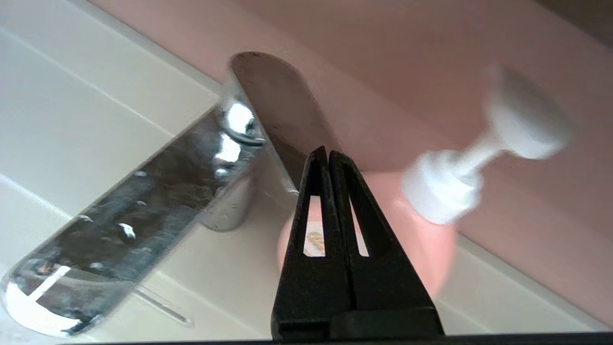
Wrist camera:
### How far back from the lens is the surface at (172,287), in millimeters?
The estimated depth of the surface at (172,287) from the camera is 241 mm.

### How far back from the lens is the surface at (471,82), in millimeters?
The estimated depth of the surface at (471,82) from the camera is 208 mm.

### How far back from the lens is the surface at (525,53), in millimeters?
The estimated depth of the surface at (525,53) from the camera is 185 mm.

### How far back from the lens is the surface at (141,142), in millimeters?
The estimated depth of the surface at (141,142) from the camera is 295 mm.

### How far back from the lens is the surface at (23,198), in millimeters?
The estimated depth of the surface at (23,198) from the camera is 231 mm.

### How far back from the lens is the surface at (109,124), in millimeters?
The estimated depth of the surface at (109,124) from the camera is 293 mm.

